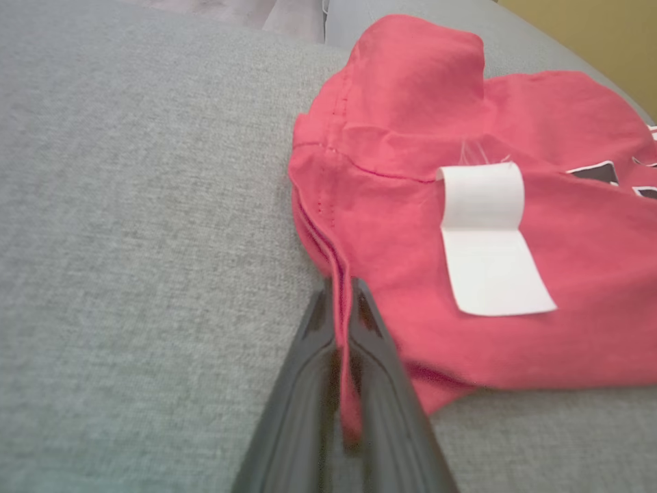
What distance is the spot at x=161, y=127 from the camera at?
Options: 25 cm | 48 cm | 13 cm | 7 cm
13 cm
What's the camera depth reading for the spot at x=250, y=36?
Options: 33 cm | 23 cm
23 cm
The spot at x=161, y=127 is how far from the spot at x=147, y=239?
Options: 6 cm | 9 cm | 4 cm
6 cm
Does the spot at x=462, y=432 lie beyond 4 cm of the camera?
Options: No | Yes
Yes
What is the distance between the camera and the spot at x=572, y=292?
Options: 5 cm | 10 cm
10 cm
